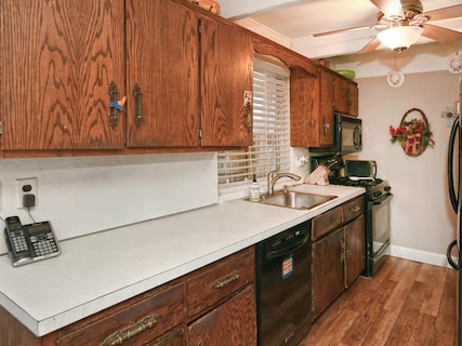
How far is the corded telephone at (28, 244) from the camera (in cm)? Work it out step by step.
Edge pixels: (5, 241), (57, 242)
Actual size parallel to the image plane ≈ 21.3 cm
Apparent size = √((57 - 5)² + (242 - 241)²) = 52 px
Focal length ≈ 320 px
Depth = focal length · actual size / apparent size = 320 · 21.3 / 52 = 131.1 cm
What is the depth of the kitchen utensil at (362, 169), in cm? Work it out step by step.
Edge pixels: (344, 169), (377, 169)
Actual size parallel to the image plane ≈ 38.1 cm
Apparent size = 377 - 344 = 33 px
Depth = focal length · actual size / apparent size = 320 · 38.1 / 33 = 369.5 cm
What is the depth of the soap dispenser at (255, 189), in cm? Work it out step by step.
Edge pixels: (255, 174), (254, 201)
Actual size parallel to the image plane ≈ 21.5 cm
Apparent size = √((255 - 254)² + (201 - 174)²) = 27 px
Depth = focal length · actual size / apparent size = 320 · 21.5 / 27 = 254.8 cm
